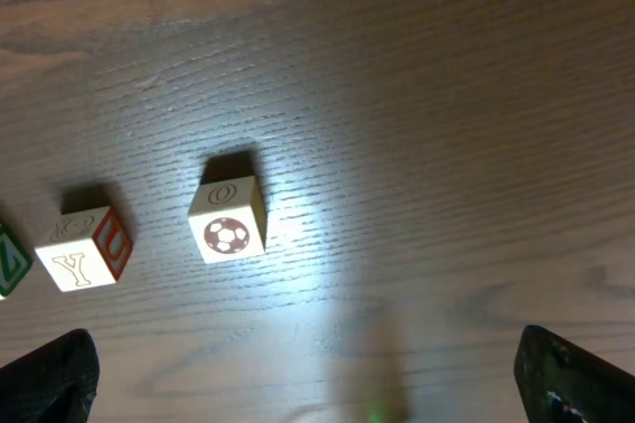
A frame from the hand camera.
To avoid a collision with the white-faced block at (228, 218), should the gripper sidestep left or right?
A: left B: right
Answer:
B
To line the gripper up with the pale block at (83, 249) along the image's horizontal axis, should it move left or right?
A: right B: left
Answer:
B
